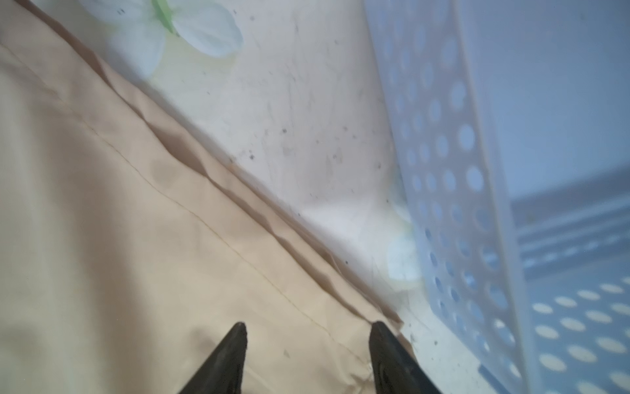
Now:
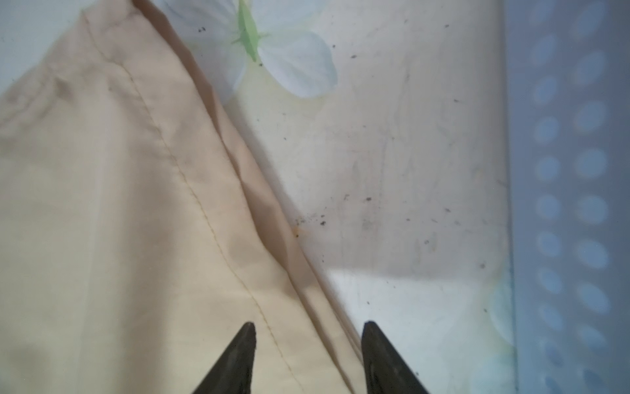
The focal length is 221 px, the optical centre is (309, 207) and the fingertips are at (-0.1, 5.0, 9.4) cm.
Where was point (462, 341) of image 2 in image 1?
[375, 229]
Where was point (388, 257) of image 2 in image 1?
[308, 174]
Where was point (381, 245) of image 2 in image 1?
[300, 166]
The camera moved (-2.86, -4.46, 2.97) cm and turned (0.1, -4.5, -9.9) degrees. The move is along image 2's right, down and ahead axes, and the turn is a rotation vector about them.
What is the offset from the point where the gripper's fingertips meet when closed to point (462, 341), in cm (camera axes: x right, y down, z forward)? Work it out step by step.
Same point in image 1: (375, 229)
Lens distortion: small
Corrected for the turn = (375, 229) rotated by (-0.1, 4.5, 9.9) degrees = (389, 243)
Disparity in y = 243 - 341 = -98 px
Pixels from centre = 243 - 207 = 36 px
Depth = (focal length * move down - pixels from centre * move ahead) / disparity = (221 * (-4.46) - 36 * 2.97) / (-98) = (-985.66 - 106.92) / (-98) = -1092.58 / (-98) = 11.1 cm
Right of the camera: about 7.7 cm
Down from the camera: about 6.3 cm
Offset = (right, down, depth) - fingertips = (7.7, 6.3, 11.1) - (-0.1, 5.0, 9.4) = (7.8, 1.3, 1.7) cm
Is that point where the fingertips would close? no
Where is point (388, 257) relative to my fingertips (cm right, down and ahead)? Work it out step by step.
Same point in image 1: (308, 174)
Lens distortion: small
Corrected for the turn = (308, 174) rotated by (-0.1, 4.5, 9.9) degrees = (331, 176)
Disparity in y = 176 - 257 = -81 px
Pixels from centre = 176 - 207 = -31 px
Depth = (focal length * move down - pixels from centre * move ahead) / disparity = (221 * (-4.46) - (-31) * 2.97) / (-81) = (-985.66 - (-92.07)) / (-81) = -893.59 / (-81) = 11.0 cm
Right of the camera: about 4.0 cm
Down from the camera: about 2.3 cm
Offset = (right, down, depth) - fingertips = (4.0, 2.3, 11.0) - (-0.1, 5.0, 9.4) = (4.1, -2.7, 1.6) cm
Is that point where the fingertips would close? no
